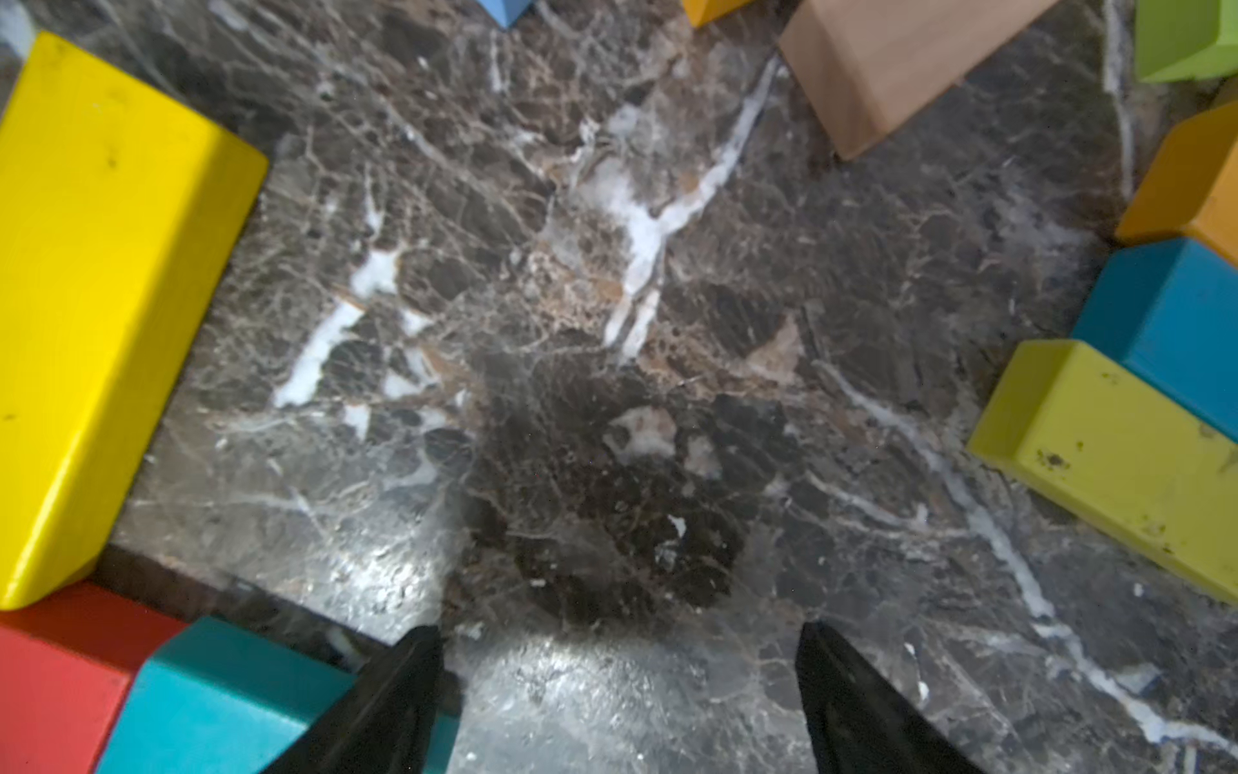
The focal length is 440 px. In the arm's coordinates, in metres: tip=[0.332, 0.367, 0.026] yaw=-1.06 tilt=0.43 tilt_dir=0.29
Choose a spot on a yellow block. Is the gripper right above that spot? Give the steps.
Yellow block: at (1080, 431)
Spot straight below the gripper: (611, 621)
Offset right in the image ≈ 0.104 m
Offset up in the image ≈ 0.044 m
Image right, in the arm's axes = (cos(yaw), sin(yaw)) = (cos(-1.06), sin(-1.06)) = (0.489, -0.872)
Image up, in the arm's axes = (-sin(yaw), cos(yaw)) = (0.872, 0.489)
Move = offset right × image right + offset up × image up = 0.104 × (0.489, -0.872) + 0.044 × (0.872, 0.489) = (0.089, -0.069) m
New position = tip + move = (0.332, 0.367) + (0.089, -0.069) = (0.421, 0.298) m
Distance to move = √(0.089² + (-0.069)²) = 0.113 m
Lined up (within 0.02 m)? 0.113 ≥ 0.02, so no
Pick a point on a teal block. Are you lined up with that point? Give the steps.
Teal block: at (225, 697)
Spot straight below the gripper: (611, 621)
Offset right in the image ≈ -0.076 m
Offset up in the image ≈ -0.003 m
Image right, in the arm's axes = (cos(yaw), sin(yaw)) = (cos(-1.06), sin(-1.06)) = (0.489, -0.872)
Image up, in the arm's axes = (-sin(yaw), cos(yaw)) = (0.872, 0.489)
Move = offset right × image right + offset up × image up = -0.076 × (0.489, -0.872) + (-0.003) × (0.872, 0.489) = (-0.040, 0.065) m
New position = tip + move = (0.332, 0.367) + (-0.040, 0.065) = (0.292, 0.432) m
Distance to move = √((-0.040)² + 0.065²) = 0.076 m
Lined up (within 0.02 m)? 0.076 ≥ 0.02, so no
